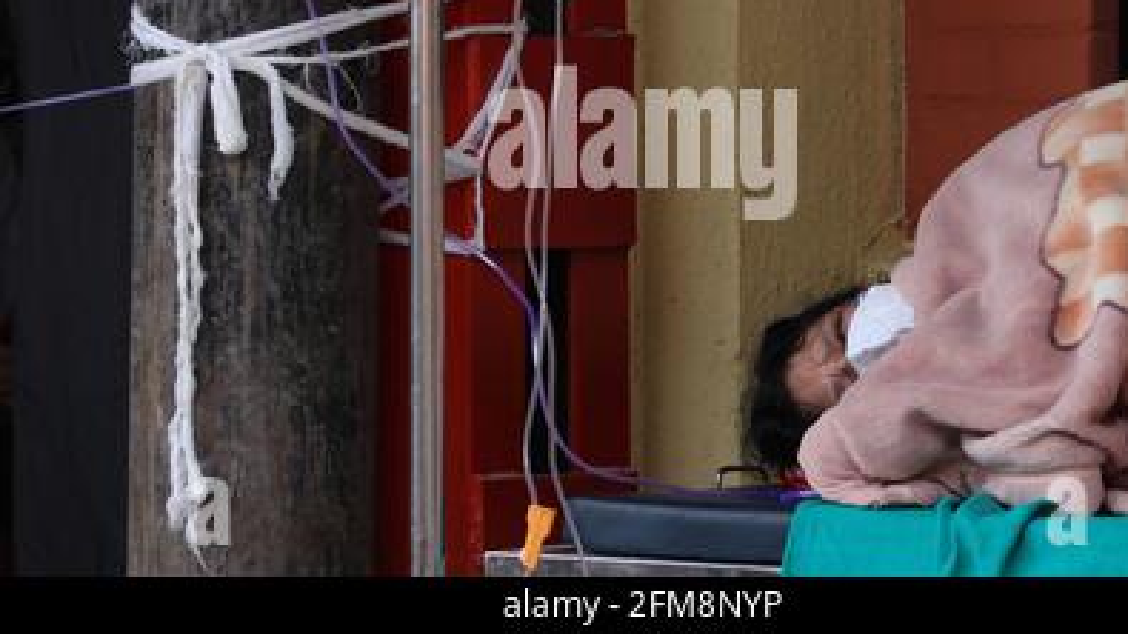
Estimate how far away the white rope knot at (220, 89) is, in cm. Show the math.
Edges: (131, 10), (294, 145)
True size ≈ 22.9 cm
Size in the image = sqrt((294 - 131)^2 + (145 - 10)^2) = 212 px
Focal length ≈ 6480 px
Depth = focal length * true size / size in the image = 6480 * 22.9 / 212 = 700.0 cm
